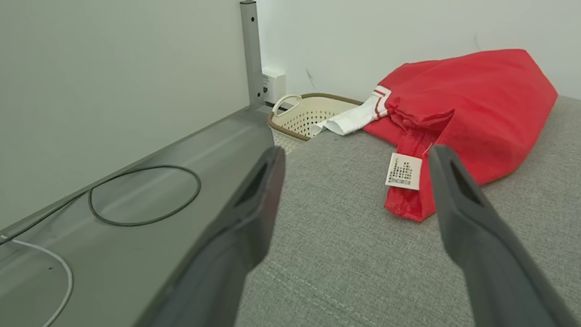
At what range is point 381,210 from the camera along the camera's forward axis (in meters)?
0.287

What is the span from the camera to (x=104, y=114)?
72.2 centimetres

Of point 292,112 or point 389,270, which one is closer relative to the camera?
point 389,270

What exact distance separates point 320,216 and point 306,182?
4.7 cm

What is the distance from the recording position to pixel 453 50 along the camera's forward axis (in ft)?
2.208

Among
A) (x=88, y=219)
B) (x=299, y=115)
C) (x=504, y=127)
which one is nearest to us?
(x=504, y=127)

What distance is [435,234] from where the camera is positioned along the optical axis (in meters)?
0.259

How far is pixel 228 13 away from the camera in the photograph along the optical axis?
849 mm

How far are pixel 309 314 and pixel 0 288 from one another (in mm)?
628

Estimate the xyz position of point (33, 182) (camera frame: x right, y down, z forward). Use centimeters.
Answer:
(-42.7, 3.0, 67.4)

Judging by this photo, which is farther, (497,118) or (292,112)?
(292,112)

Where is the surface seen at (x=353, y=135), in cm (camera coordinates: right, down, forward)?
(6.7, -3.0, 38.6)

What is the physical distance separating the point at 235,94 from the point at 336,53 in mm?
281

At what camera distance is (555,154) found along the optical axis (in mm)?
303

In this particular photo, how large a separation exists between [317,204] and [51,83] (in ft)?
1.802

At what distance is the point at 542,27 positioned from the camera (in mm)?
553

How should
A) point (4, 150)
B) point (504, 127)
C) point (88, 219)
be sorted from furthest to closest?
point (88, 219)
point (4, 150)
point (504, 127)

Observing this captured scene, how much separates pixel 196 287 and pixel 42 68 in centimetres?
68.4

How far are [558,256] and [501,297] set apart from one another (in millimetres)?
221

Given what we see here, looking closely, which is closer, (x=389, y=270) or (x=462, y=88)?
(x=389, y=270)

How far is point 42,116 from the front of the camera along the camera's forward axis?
643 mm

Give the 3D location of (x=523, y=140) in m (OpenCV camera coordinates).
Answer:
(0.198, -0.018, 0.283)

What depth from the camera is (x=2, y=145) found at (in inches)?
24.31
